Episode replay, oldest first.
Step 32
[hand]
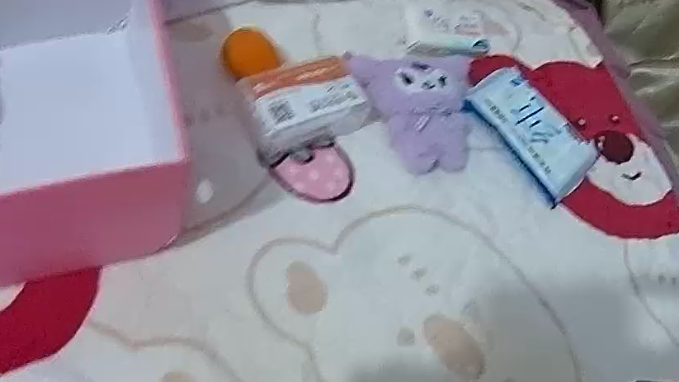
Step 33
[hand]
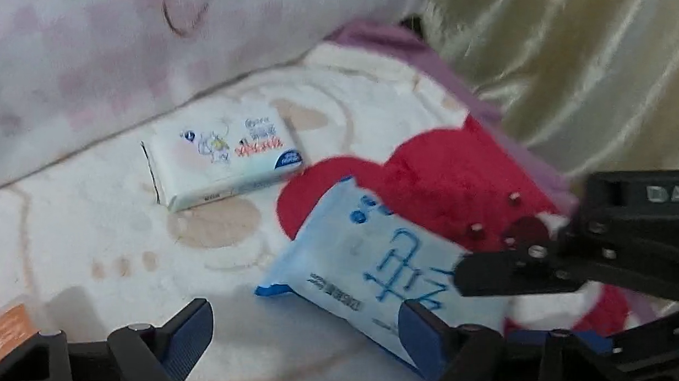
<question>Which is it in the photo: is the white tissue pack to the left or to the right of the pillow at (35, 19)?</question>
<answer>right</answer>
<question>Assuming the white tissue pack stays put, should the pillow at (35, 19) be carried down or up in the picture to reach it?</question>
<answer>down</answer>
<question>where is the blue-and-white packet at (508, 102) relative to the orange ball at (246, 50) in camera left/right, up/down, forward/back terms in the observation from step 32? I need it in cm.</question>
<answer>right by 21.1cm, then down by 1.9cm, then forward by 7.1cm</answer>
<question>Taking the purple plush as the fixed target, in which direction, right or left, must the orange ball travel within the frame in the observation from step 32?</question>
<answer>right</answer>
